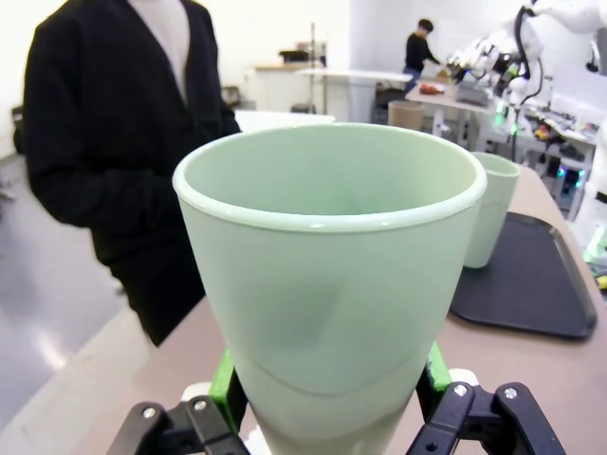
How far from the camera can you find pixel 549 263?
0.48 metres

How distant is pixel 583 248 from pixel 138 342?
1.72 m

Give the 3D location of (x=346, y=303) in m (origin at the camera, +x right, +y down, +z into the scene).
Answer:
(0.008, 0.013, 0.063)

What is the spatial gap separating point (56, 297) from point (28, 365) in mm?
501

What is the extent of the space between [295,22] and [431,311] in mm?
4812

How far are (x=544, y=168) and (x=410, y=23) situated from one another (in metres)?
3.08

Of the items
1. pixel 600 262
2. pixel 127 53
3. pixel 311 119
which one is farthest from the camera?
pixel 311 119

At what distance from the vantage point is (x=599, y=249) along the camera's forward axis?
2.271ft

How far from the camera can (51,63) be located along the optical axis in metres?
0.37

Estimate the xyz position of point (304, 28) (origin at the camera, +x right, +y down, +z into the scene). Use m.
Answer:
(0.027, -2.667, 3.991)

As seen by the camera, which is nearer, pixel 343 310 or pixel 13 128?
pixel 343 310

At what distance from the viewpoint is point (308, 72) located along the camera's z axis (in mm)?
3243

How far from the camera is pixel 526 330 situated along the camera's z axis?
36.6cm

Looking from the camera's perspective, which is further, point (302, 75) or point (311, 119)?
point (302, 75)

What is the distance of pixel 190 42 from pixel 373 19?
13.782 ft

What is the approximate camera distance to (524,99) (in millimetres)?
1760

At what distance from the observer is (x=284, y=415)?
0.09m

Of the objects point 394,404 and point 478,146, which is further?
point 478,146

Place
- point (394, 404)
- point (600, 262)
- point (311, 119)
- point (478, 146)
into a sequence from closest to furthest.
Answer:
point (394, 404), point (600, 262), point (311, 119), point (478, 146)

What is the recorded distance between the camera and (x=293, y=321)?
0.07 metres

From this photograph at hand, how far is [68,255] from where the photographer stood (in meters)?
1.94

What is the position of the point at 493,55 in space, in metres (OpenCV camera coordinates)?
(0.576, -0.536, 0.836)

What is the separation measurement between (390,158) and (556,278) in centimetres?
52.0
